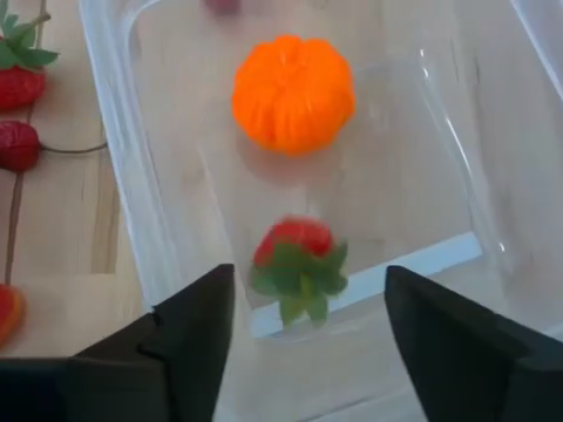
Q: Hey, is the small red strawberry seen at <298, 264> within 10 mm of your fingertips right now? Write 1 for yes and 0 for no.
A: 0
